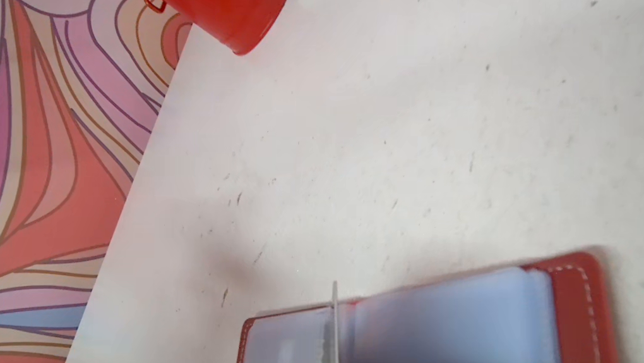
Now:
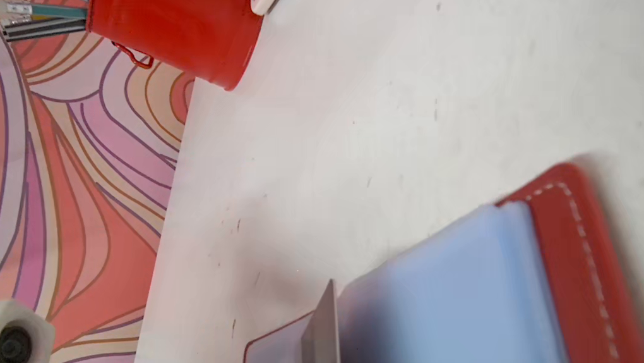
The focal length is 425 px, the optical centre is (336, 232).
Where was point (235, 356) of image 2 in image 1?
[228, 326]
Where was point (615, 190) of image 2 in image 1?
[619, 282]
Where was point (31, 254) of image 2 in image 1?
out of view
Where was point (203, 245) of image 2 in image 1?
[191, 205]
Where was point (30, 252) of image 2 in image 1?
out of view
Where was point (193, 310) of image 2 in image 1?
[173, 267]
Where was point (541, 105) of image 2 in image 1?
[570, 193]
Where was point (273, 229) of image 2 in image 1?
[281, 215]
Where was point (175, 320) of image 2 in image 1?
[148, 272]
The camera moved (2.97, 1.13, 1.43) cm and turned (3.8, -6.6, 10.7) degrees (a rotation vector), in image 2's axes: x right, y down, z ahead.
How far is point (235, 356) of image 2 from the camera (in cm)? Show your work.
Same point in image 1: (228, 326)
Lens distortion: small, but non-square pixels can throw off triangulation
Estimated depth ≈ 22.7 cm
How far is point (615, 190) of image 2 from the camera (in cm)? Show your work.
Same point in image 1: (619, 282)
Lens distortion: small
Without the rotation = (619, 282) rotated by (-3.8, 6.6, -10.7) degrees = (706, 253)
Disparity in x = 706 - 615 = 91 px
Pixels from centre = 706 - 336 = 370 px
Depth = (focal length · move right - pixels from centre · move ahead) / disparity = (425 · 2.97 - 370 · 1.43) / 91 = (1262.25 - 529.1) / 91 = 733.15 / 91 = 8.1 cm
